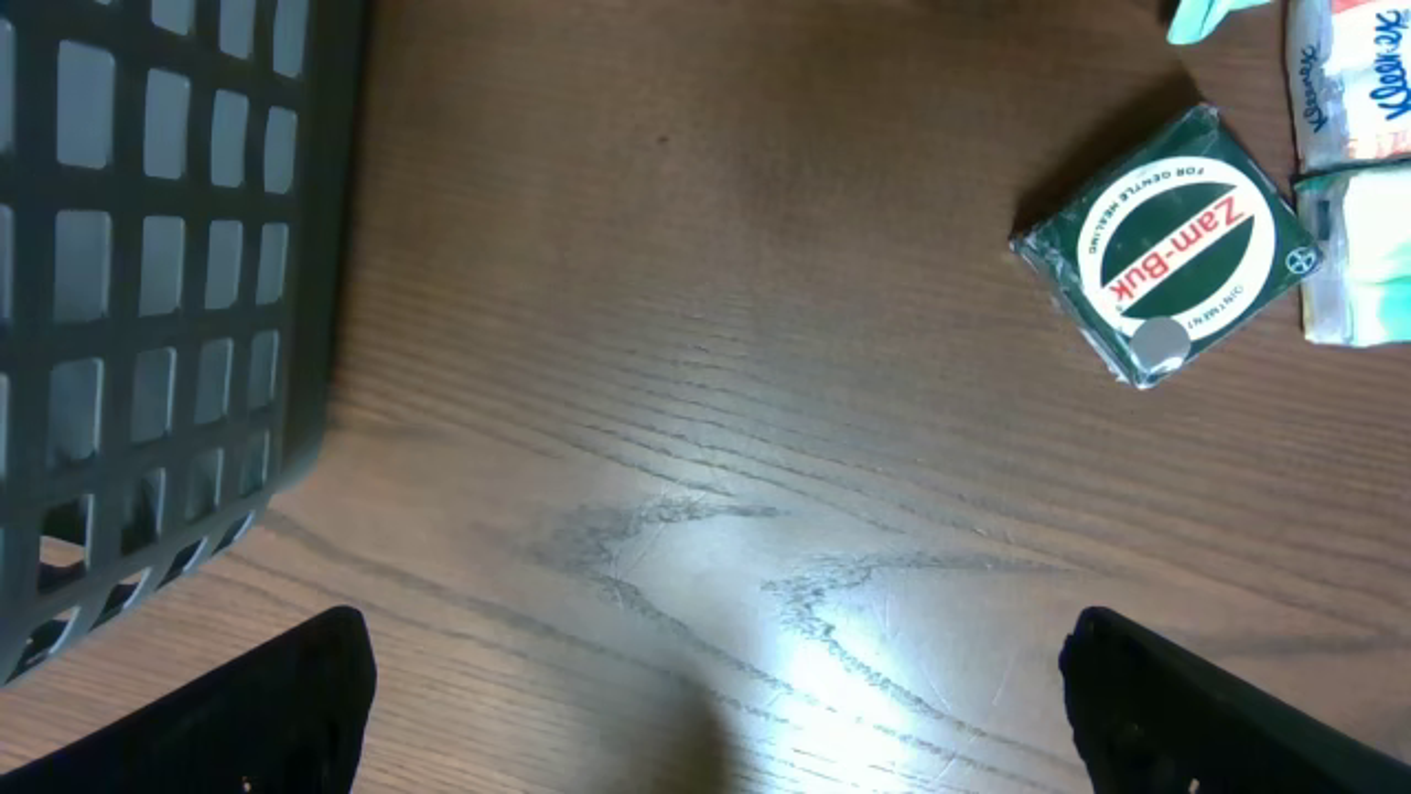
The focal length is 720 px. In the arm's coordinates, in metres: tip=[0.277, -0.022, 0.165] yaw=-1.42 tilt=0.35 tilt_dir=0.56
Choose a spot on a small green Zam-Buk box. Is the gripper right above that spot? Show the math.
Small green Zam-Buk box: pixel (1178, 245)
Going straight down, the gripper lands at: (776, 423)
Error right in the picture: about 0.122 m
Error up in the picture: about 0.063 m
Picture right, in the arm's axes = (cos(yaw), sin(yaw)) = (cos(-1.42), sin(-1.42)) = (0.150, -0.989)
Picture up, in the arm's axes = (-sin(yaw), cos(yaw)) = (0.989, 0.150)
Move = error right * picture right + error up * picture up = 0.122 * (0.150, -0.989) + 0.063 * (0.989, 0.150) = (0.081, -0.111) m
Target = tip + move = (0.277, -0.022) + (0.081, -0.111) = (0.358, -0.133) m
Length of the move = sqrt(0.081^2 + (-0.111)^2) = 0.137 m
Lined up (within 0.02 m)? 0.137 >= 0.02, so no
